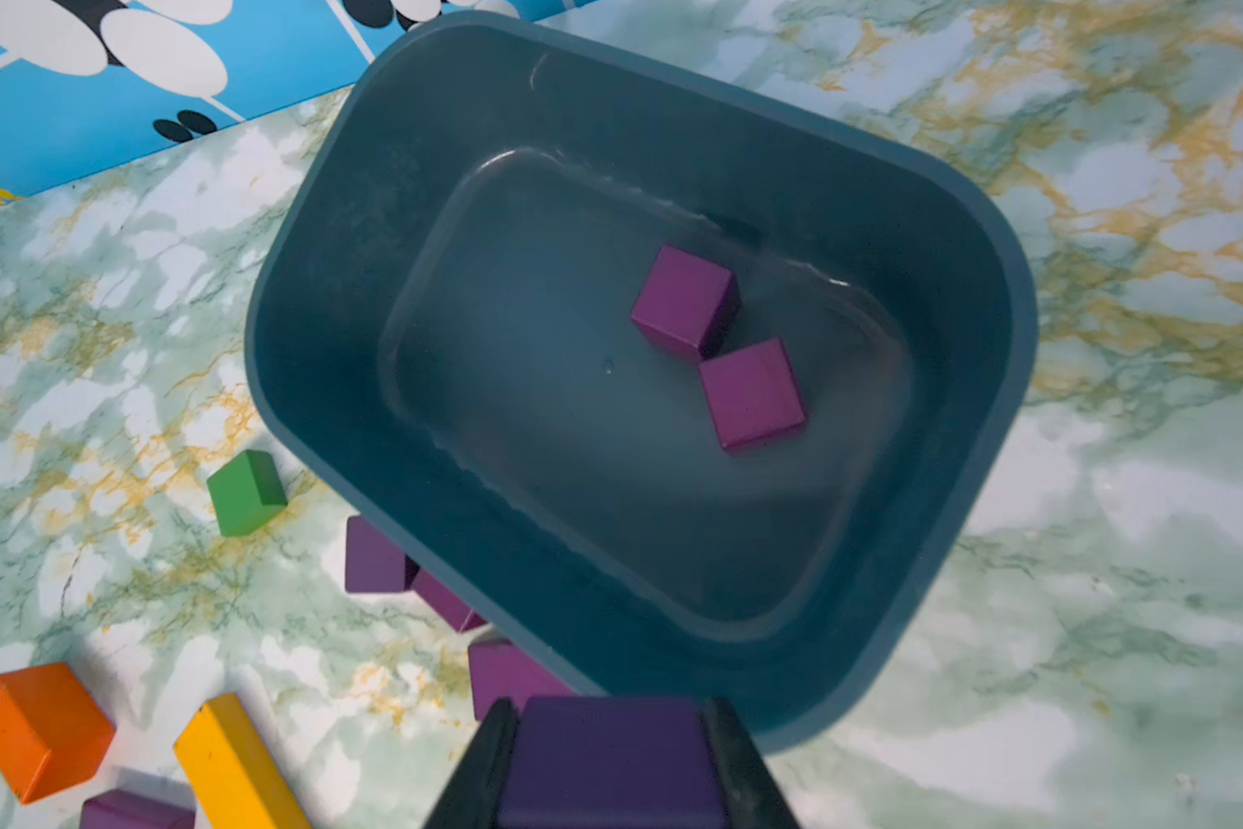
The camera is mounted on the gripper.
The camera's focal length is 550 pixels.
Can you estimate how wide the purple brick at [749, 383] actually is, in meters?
~0.028 m
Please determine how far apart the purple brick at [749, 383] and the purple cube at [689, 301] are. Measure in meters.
~0.035 m
